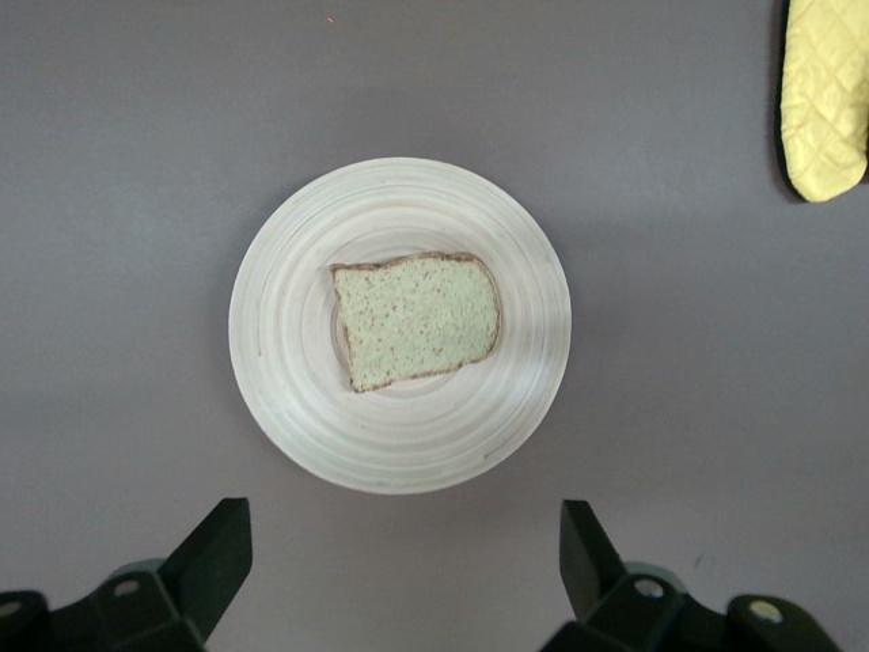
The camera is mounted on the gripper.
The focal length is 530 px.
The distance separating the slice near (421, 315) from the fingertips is 0.316 meters.
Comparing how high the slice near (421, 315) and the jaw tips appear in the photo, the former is higher.
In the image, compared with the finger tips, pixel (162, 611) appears lower.
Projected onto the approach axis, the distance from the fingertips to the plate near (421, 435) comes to 0.333 meters.
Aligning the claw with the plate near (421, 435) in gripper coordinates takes 0.007 meters to the left and 0.066 meters down.
